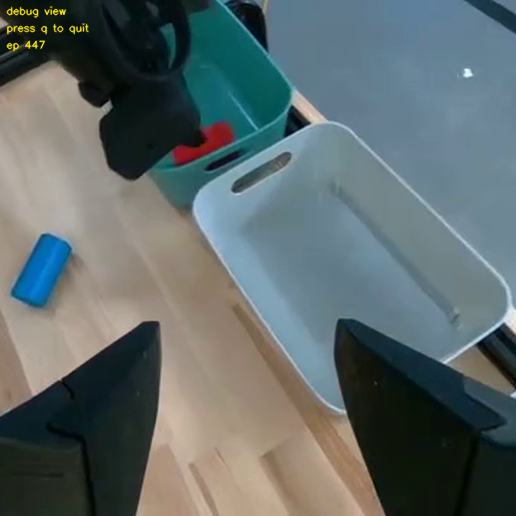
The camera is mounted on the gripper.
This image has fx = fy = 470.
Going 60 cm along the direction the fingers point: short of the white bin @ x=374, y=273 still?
No.

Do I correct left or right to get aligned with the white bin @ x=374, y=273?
Right.

